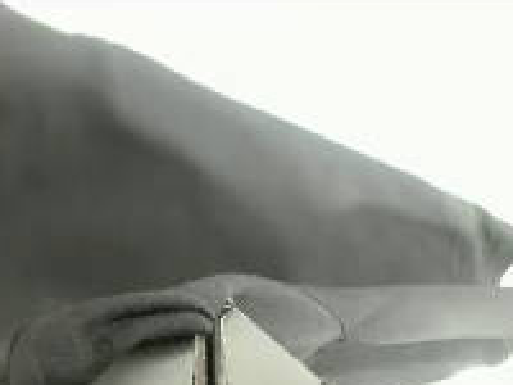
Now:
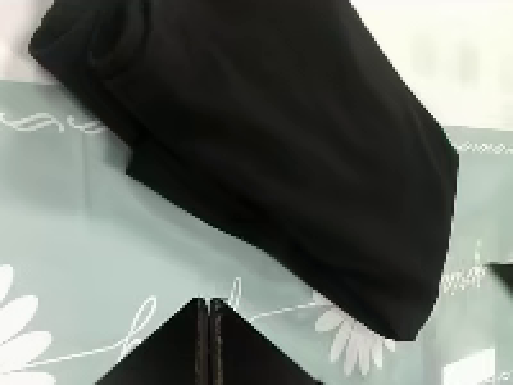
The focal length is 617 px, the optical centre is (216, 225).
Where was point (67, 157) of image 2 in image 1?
out of view
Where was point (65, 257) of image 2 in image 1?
out of view
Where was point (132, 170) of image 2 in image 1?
out of view
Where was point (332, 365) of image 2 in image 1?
out of view
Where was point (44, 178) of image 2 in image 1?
out of view
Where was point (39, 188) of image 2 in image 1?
out of view
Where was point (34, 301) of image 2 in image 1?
out of view
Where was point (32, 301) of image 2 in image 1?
out of view
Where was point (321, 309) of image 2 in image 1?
out of view
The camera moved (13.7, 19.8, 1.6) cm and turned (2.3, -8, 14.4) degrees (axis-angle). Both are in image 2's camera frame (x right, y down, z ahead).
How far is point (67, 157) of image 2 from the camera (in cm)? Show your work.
Same point in image 1: out of view, so can't triangulate
Estimated depth ≈ 30.3 cm
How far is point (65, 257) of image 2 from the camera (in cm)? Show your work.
Same point in image 1: out of view, so can't triangulate
Estimated depth ≈ 30.2 cm
